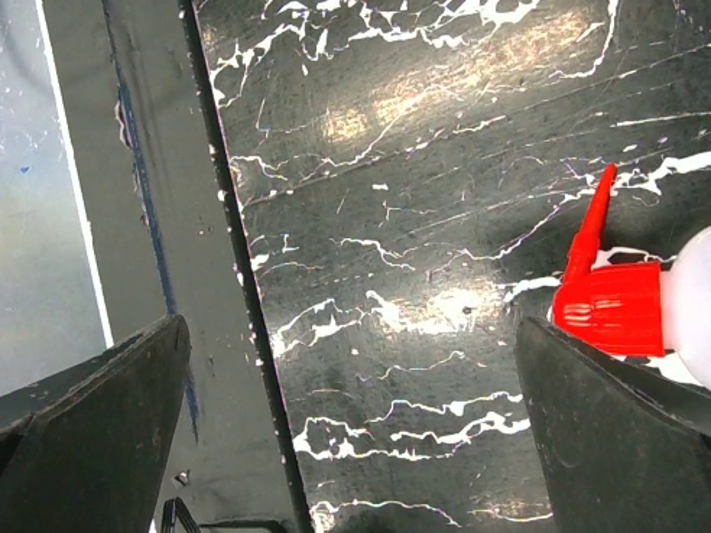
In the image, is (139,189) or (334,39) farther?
(139,189)

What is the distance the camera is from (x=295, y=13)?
299mm

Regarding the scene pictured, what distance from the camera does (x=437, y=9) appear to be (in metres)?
0.262

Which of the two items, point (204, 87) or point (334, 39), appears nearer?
point (334, 39)

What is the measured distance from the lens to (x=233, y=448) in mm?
340

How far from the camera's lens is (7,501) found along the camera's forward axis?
2.86 inches

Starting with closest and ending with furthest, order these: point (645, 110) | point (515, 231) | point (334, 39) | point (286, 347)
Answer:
1. point (645, 110)
2. point (515, 231)
3. point (334, 39)
4. point (286, 347)

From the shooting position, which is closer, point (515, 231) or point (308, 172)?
point (515, 231)

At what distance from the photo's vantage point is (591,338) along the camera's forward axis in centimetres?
20.4

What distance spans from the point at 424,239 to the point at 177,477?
8.79 inches

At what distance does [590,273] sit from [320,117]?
15.9 cm

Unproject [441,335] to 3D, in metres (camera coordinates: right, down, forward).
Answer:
(0.041, 0.033, 0.274)

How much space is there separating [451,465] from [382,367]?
58 millimetres

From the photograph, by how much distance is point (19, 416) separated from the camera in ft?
0.271

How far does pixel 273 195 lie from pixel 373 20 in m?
0.106

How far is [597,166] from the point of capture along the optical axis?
9.23 inches

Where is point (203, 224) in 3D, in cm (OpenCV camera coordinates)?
(-9.1, -2.5, 33.9)

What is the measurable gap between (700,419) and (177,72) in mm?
335

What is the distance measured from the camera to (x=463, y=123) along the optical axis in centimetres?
26.1

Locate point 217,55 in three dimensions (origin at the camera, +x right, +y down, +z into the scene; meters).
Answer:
(-0.080, -0.123, 0.327)

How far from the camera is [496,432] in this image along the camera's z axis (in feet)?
0.866

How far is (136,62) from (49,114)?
0.306 feet

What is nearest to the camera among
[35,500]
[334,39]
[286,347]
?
[35,500]
